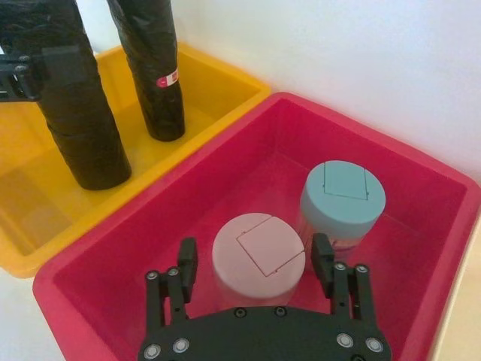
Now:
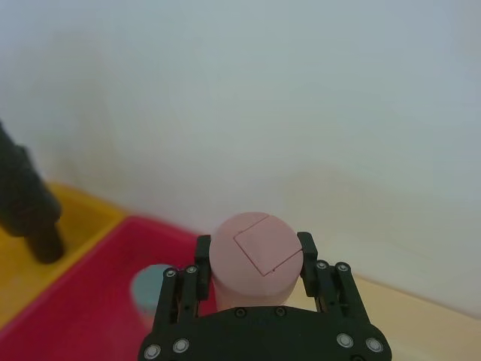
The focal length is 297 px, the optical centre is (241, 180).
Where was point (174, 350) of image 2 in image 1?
on the gripper
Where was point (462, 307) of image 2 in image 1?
out of view
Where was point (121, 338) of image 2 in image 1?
hidden
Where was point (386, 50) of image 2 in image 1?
out of view
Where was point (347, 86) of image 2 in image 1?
out of view
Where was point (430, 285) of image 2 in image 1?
out of view
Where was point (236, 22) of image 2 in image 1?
out of view
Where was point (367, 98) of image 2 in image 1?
out of view
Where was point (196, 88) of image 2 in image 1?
out of view
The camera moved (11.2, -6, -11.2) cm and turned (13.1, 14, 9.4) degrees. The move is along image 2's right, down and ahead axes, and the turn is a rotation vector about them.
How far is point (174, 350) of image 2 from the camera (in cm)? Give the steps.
Same point in image 1: it moves with the camera, so can't triangulate
Depth ≈ 9.9 cm
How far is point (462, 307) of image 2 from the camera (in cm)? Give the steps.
Same point in image 1: out of view, so can't triangulate
Depth ≈ 28.4 cm
